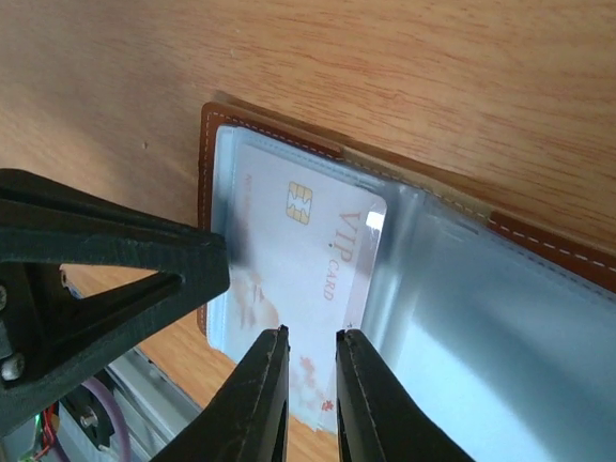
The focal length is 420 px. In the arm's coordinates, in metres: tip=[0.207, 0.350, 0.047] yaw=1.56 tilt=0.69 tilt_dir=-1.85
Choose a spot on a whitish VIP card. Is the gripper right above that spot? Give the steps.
Whitish VIP card: at (304, 229)
Going straight down, the gripper lands at: (373, 303)
Offset right in the image ≈ -0.023 m
Offset up in the image ≈ 0.018 m
Image right, in the arm's axes = (cos(yaw), sin(yaw)) = (cos(1.56), sin(1.56)) = (0.011, 1.000)
Image up, in the arm's axes = (-sin(yaw), cos(yaw)) = (-1.000, 0.011)
Move = offset right × image right + offset up × image up = -0.023 × (0.011, 1.000) + 0.018 × (-1.000, 0.011) = (-0.018, -0.023) m
Goal = tip + move = (0.207, 0.350) + (-0.018, -0.023) = (0.189, 0.327) m
Length of the move = √((-0.018)² + (-0.023)²) = 0.029 m
Lined up (within 0.02 m)? 0.029 ≥ 0.02, so no
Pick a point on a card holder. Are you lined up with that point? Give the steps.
Card holder: at (522, 352)
Going straight down, the gripper lands at: (373, 303)
Offset right in the image ≈ 0.037 m
Offset up in the image ≈ 0.000 m
Image right, in the arm's axes = (cos(yaw), sin(yaw)) = (cos(1.56), sin(1.56)) = (0.011, 1.000)
Image up, in the arm's axes = (-sin(yaw), cos(yaw)) = (-1.000, 0.011)
Move = offset right × image right + offset up × image up = 0.037 × (0.011, 1.000) + 0.000 × (-1.000, 0.011) = (0.000, 0.037) m
Goal = tip + move = (0.207, 0.350) + (0.000, 0.037) = (0.207, 0.387) m
Length of the move = √(0.000² + 0.037²) = 0.037 m
Lined up (within 0.02 m)? 0.037 ≥ 0.02, so no
